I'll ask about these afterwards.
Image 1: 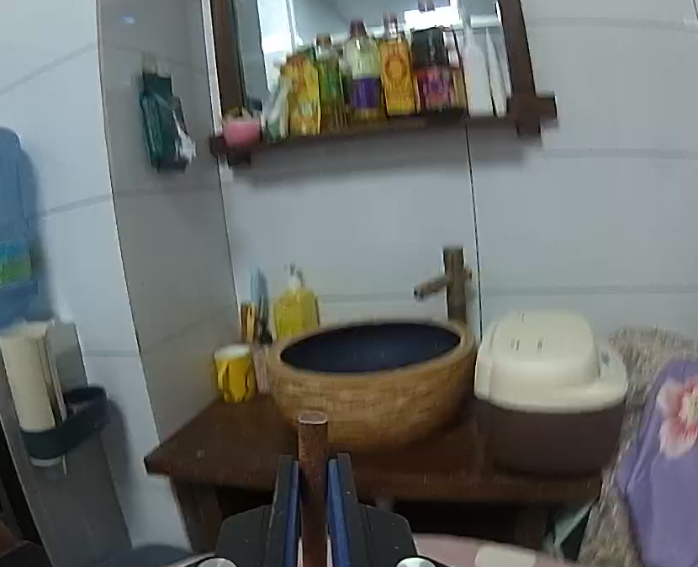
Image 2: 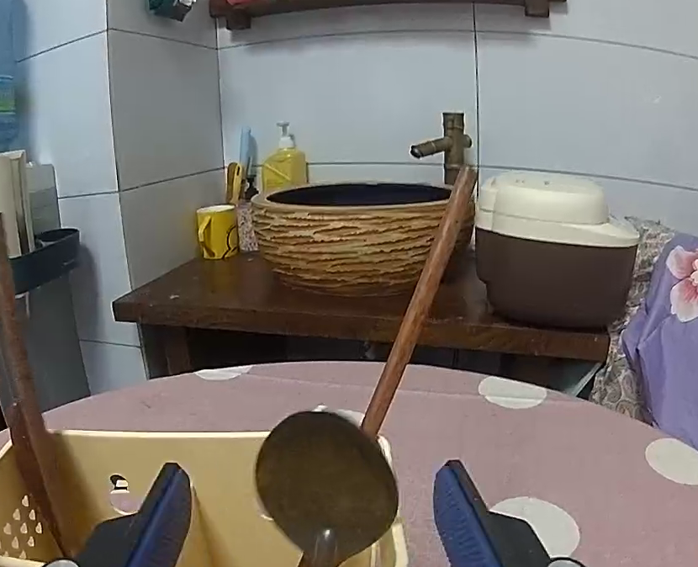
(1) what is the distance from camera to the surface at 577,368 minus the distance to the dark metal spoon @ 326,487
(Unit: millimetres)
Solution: 541
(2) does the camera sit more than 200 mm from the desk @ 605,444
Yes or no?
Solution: yes
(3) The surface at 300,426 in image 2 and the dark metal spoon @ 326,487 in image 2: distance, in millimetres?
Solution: 20
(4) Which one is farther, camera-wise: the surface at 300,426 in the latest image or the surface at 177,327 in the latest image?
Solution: surface at 177,327 in the latest image
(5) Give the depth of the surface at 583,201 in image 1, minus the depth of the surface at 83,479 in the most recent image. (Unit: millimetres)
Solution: 860
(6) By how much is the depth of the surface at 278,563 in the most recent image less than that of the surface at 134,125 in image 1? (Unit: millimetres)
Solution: 733
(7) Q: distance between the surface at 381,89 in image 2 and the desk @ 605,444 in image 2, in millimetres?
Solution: 886
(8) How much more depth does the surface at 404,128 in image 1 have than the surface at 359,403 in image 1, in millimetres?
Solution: 249
